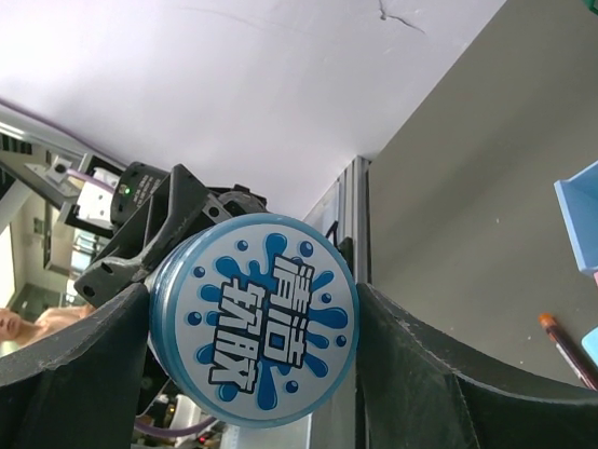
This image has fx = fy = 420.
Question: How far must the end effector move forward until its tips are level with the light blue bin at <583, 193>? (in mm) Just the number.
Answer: 122

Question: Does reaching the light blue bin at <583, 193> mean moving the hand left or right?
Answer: right

